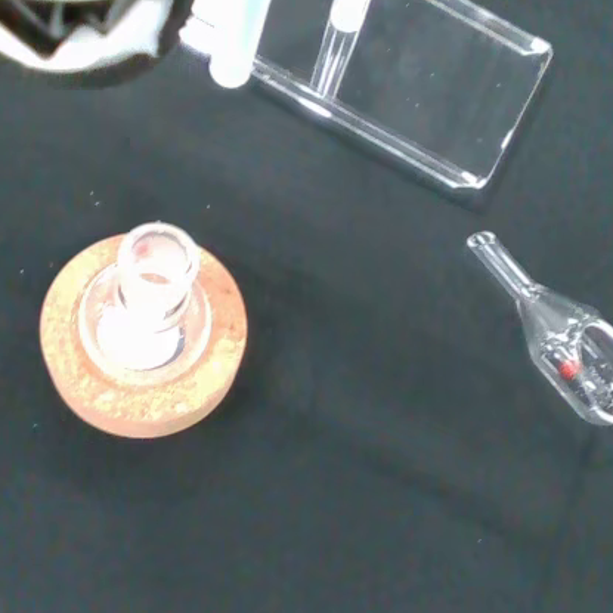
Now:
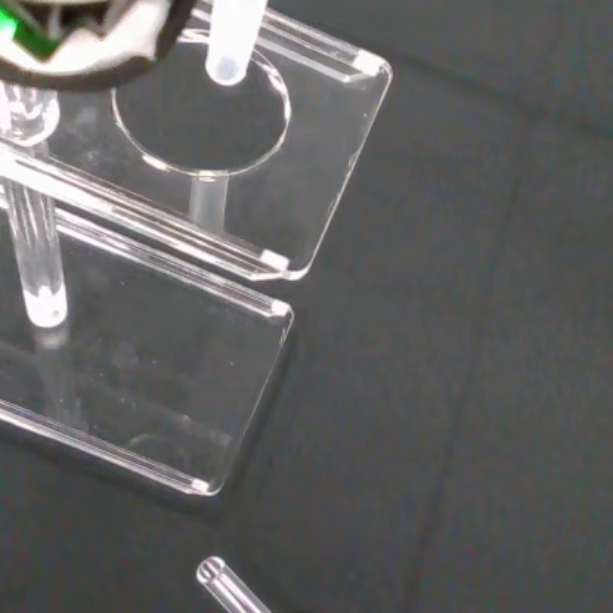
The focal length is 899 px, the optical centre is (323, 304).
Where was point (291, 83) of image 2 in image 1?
out of view
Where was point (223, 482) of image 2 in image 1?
[487, 179]
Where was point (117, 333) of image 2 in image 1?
[400, 47]
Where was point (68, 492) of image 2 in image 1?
[361, 166]
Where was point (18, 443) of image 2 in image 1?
[321, 122]
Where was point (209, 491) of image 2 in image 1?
[475, 183]
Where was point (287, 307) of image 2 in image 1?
[546, 46]
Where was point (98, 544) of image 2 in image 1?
[385, 209]
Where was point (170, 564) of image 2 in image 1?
[443, 234]
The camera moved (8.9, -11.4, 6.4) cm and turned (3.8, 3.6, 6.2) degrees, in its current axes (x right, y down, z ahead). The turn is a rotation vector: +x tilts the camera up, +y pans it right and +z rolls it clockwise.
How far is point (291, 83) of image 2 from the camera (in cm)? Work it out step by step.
Match in image 1: out of view, so can't triangulate
Estimated depth ≈ 24.7 cm
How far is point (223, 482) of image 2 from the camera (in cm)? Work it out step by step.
Match in image 1: (487, 179)
Lens distortion: small
With the camera's turn undone = (487, 179) rotated by (-3.8, -3.6, -6.2) degrees = (417, 226)
Disparity in y = 226 − 482 = -256 px
Pixels from centre = 226 − 304 = -78 px
Depth = (focal length × move down − pixels from centre × move ahead) ÷ disparity = (899 × (-11.4) − (-78) × 6.4) ÷ (-256) = (-10248.6 − (-499.2)) ÷ (-256) = -9749.4 ÷ (-256) = 38.1 cm
